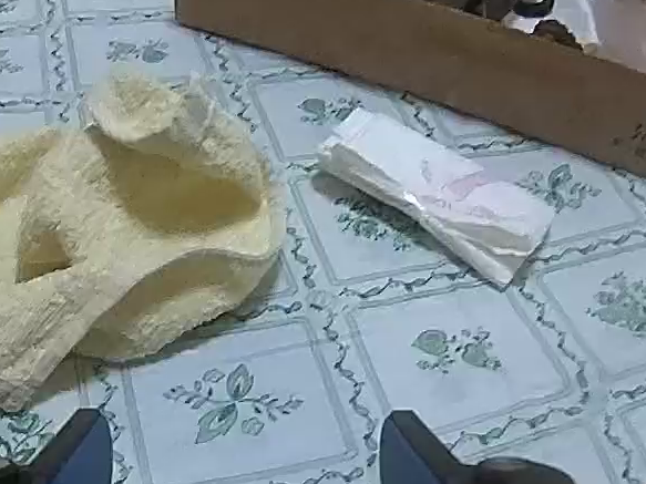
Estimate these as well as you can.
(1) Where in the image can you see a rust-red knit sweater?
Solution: no rust-red knit sweater in this image
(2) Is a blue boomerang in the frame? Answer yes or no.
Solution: no
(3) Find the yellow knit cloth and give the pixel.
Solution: 71,256
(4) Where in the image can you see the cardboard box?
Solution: 448,57
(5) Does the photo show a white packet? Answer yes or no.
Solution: yes
